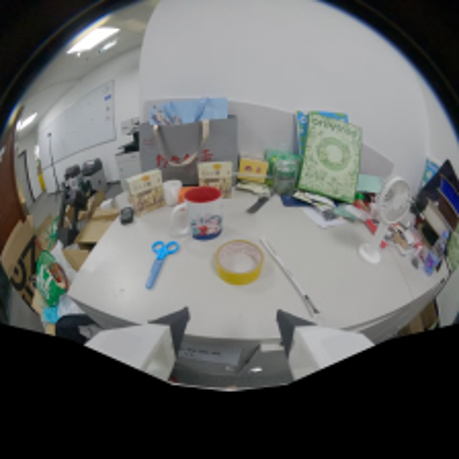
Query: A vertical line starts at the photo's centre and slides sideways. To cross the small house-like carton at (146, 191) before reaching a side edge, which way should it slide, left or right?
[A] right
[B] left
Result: B
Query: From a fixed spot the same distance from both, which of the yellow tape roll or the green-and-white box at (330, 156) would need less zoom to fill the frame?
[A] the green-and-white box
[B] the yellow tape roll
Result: A
